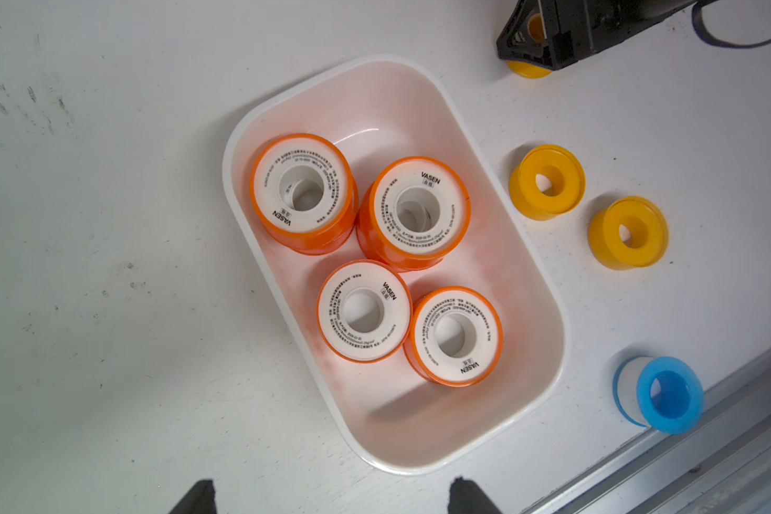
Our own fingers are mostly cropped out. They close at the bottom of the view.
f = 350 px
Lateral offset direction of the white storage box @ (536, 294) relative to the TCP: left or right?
Right.
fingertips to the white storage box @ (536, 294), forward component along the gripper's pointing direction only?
Approx. 154 mm.
